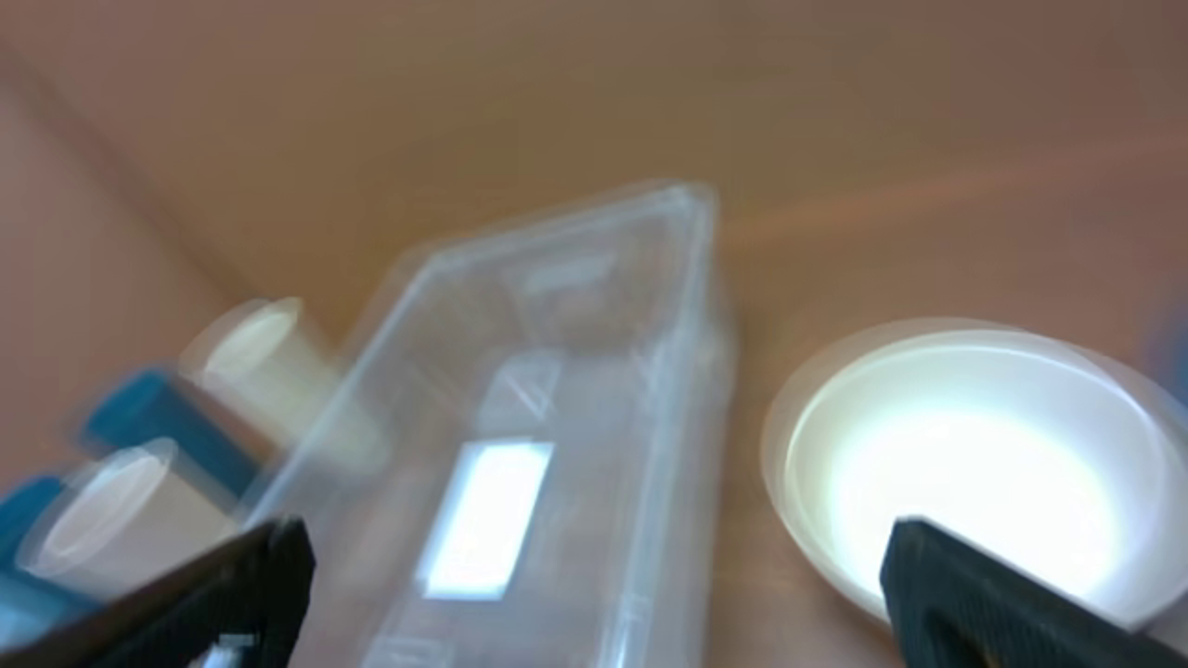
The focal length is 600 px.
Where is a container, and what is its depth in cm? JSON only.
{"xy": [513, 548], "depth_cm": 44.0}
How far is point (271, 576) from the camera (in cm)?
8.5
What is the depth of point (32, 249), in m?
0.736
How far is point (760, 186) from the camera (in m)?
0.622
